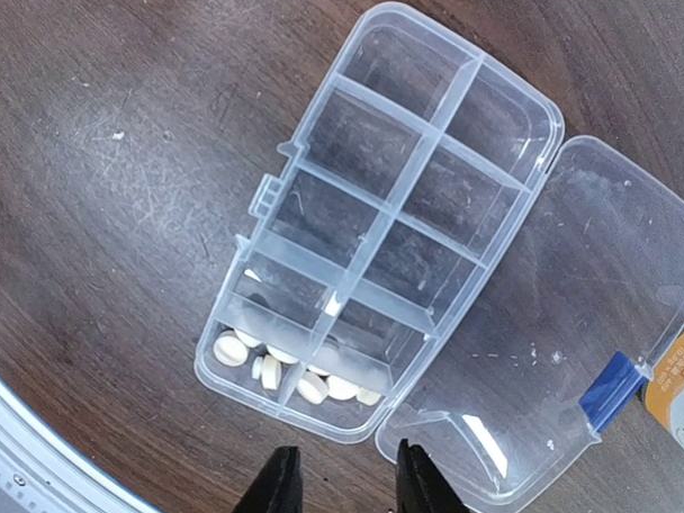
Would the surface at x=195, y=282 be farther from the viewpoint than the surface at x=462, y=471? No.
Depth-wise, which is further back, the surface at x=441, y=492 or the surface at x=187, y=210? surface at x=187, y=210
How far does the camera sit from the surface at x=530, y=34? [mm] 99
How far from the camera would you say the surface at x=122, y=257 is? [mm] 120
Is the surface at x=471, y=240 nearer than 60 millimeters to the camera or not? No.
how far between the surface at x=195, y=282 and the surface at x=530, y=34
[mm] 140
